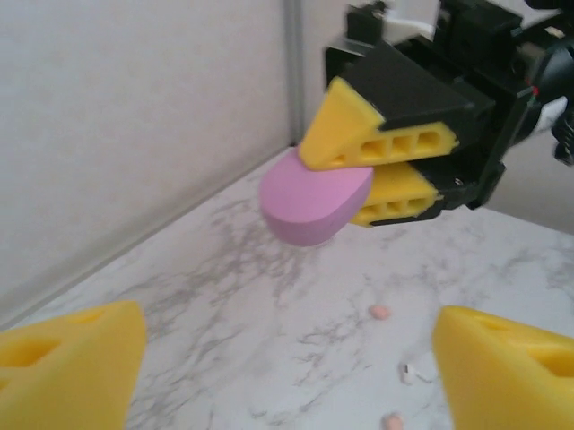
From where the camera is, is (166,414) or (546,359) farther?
(166,414)

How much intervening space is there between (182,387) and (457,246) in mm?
445

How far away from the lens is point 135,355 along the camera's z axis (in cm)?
8.6

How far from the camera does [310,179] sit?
0.15 meters

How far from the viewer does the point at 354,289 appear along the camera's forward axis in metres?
0.49

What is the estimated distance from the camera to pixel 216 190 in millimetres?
729

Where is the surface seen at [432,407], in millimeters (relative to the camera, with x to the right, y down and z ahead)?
(156, 203, 365)

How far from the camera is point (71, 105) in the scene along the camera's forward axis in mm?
466

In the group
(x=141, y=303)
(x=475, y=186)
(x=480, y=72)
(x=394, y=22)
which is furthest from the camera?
(x=141, y=303)

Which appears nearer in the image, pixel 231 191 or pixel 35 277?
pixel 35 277

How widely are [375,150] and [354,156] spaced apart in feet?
0.03

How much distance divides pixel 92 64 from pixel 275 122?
1.427ft

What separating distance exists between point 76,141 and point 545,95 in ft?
1.74

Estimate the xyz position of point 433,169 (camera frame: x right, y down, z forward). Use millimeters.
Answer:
(77, -23, 181)

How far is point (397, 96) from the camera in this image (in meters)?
0.14

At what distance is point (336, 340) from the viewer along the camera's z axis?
43.3cm

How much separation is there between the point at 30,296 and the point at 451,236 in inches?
25.99

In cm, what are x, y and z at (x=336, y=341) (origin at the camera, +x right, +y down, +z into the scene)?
(6.4, 15.8, 43.2)

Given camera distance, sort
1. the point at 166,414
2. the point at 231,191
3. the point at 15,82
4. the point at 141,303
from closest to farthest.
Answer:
the point at 166,414 < the point at 15,82 < the point at 141,303 < the point at 231,191

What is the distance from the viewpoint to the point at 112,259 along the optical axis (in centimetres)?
57.7

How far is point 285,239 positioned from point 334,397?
294 millimetres

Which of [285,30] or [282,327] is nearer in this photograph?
[282,327]

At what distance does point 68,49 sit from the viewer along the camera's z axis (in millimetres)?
441
